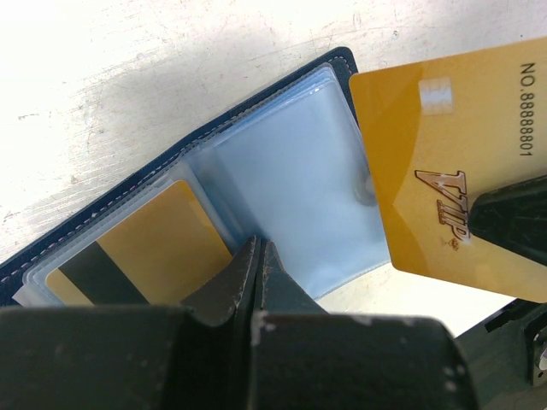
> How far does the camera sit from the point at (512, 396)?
approximately 29.6 centimeters
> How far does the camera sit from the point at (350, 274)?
approximately 17.3 centimeters
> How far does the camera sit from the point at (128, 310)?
approximately 3.4 centimeters
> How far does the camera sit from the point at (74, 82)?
approximately 11.2 centimeters
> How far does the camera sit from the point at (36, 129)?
approximately 11.2 centimeters
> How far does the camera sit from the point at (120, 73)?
approximately 11.6 centimeters
